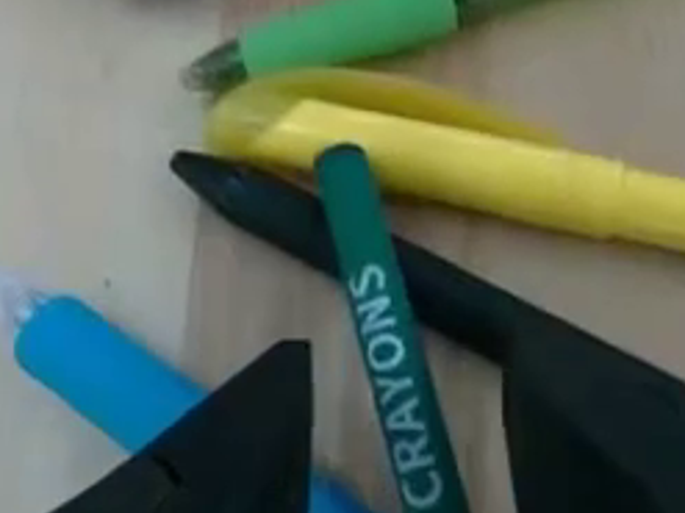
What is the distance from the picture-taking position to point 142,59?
0.153 meters

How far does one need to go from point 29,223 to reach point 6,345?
0.020 meters

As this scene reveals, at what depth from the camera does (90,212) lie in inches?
5.77

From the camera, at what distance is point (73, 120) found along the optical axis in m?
0.151

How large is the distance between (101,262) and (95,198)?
0.036 feet

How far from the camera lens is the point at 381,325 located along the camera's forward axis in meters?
0.112

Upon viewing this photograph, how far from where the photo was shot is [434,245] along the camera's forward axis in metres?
0.138

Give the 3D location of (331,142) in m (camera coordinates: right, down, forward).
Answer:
(-0.002, -0.017, 0.134)

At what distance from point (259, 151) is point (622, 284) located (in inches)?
2.27

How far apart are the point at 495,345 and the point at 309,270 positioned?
0.101 ft

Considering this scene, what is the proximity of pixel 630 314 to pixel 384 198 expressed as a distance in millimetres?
40

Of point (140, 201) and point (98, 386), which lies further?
point (140, 201)

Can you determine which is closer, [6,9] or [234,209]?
[234,209]

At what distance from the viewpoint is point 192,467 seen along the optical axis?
7.2 cm

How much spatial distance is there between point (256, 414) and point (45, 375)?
0.060 m

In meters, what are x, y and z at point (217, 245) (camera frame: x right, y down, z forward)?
(-0.020, -0.002, 0.142)

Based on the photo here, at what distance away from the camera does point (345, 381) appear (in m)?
0.134

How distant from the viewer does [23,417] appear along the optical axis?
0.139 meters

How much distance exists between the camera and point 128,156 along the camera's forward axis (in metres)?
0.148

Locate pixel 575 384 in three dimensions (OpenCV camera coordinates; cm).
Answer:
(2.3, 1.3, 9.1)
